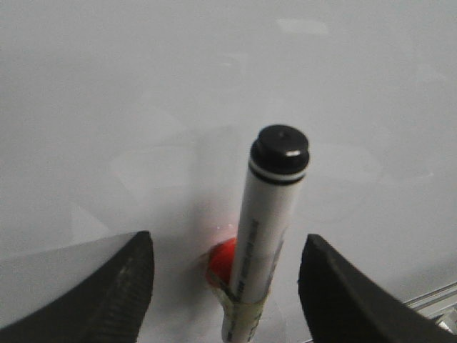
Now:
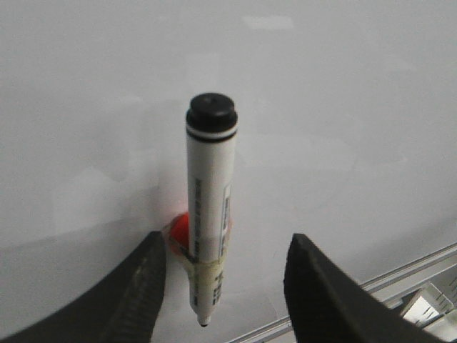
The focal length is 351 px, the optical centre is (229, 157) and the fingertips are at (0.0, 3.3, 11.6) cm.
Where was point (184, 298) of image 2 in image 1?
[212, 324]
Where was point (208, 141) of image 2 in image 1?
[273, 182]
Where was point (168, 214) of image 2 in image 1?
[206, 242]
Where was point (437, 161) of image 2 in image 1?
out of view
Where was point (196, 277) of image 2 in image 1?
[234, 315]
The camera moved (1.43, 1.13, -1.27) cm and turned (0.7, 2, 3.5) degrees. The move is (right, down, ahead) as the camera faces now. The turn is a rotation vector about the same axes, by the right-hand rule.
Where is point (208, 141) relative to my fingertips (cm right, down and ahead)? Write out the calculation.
Same point in image 1: (273, 182)
Lens distortion: small
Corrected for the turn = (273, 182) rotated by (-0.7, -2, -3.5) degrees = (262, 184)
Shift in x = 262 - 208 = 54 px
Pixels from centre = 262 - 229 = 33 px
Depth = (focal length * move right - pixels from centre * move ahead) / shift = (351 * 1.43 - 33 * (-1.27)) / 54 = (501.93 - (-41.91)) / 54 = 543.84 / 54 = 10.1 cm
Right of the camera = (x - centre x) * depth / focal length = (208 - 229) * 10.1 / 351 = -0.6 cm
Down from the camera = (y - centre y) * depth / focal length = (141 - 157) * 10.1 / 351 = -0.5 cm
Offset = (right, down, depth) - fingertips = (-0.6, -0.5, 10.1) - (0.0, 3.3, 11.6) = (-0.6, -3.8, -1.5) cm
Between the fingers? no
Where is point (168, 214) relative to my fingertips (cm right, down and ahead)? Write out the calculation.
Same point in image 1: (206, 242)
Lens distortion: small
Corrected for the turn = (206, 242) rotated by (-0.7, -2, -3.5) degrees = (199, 248)
Shift in y = 248 - 214 = 34 px
Pixels from centre = 248 - 157 = 91 px
Depth = (focal length * move down - pixels from centre * move ahead) / shift = (351 * 1.13 - 91 * (-1.27)) / 34 = (396.63 - (-115.57)) / 34 = 512.2 / 34 = 15.1 cm
Right of the camera = (x - centre x) * depth / focal length = (168 - 229) * 15.1 / 351 = -2.6 cm
Down from the camera = (y - centre y) * depth / focal length = (214 - 157) * 15.1 / 351 = 2.5 cm
Offset = (right, down, depth) - fingertips = (-2.6, 2.5, 15.1) - (0.0, 3.3, 11.6) = (-2.6, -0.8, 3.5) cm
Between the fingers? no
